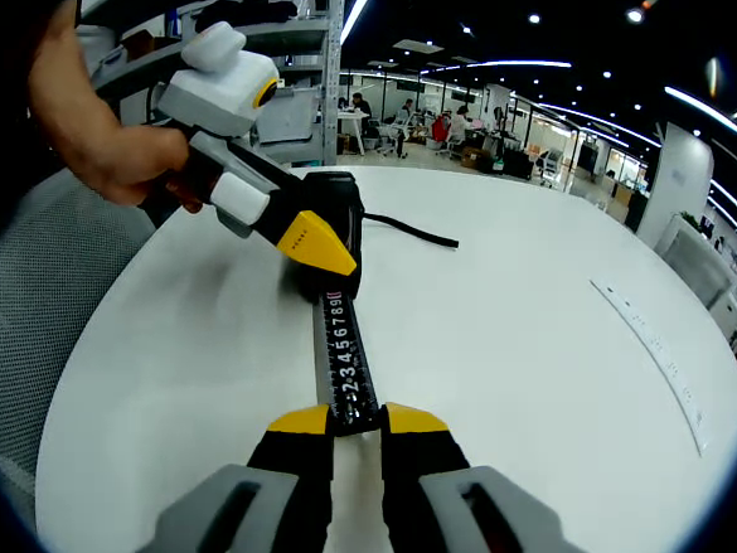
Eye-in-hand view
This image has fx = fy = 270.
Input: Give me the depth of the surface at <408, 101>.
(A) 2808 mm
(B) 881 mm
(C) 5014 mm
(D) 1573 mm
Output: C
Input: Give me the depth of the surface at <326, 426>.
(A) 85 mm
(B) 39 mm
Output: A
Input: Give me the depth of the surface at <476, 297>.
(A) 315 mm
(B) 216 mm
Output: B
Input: Give me the depth of the surface at <469, 214>.
(A) 369 mm
(B) 130 mm
(C) 184 mm
(D) 260 mm
Output: A
Input: Give me the depth of the surface at <214, 328>.
(A) 324 mm
(B) 167 mm
Output: B
Input: Give me the depth of the surface at <376, 412>.
(A) 159 mm
(B) 322 mm
(C) 226 mm
(D) 111 mm
Output: D
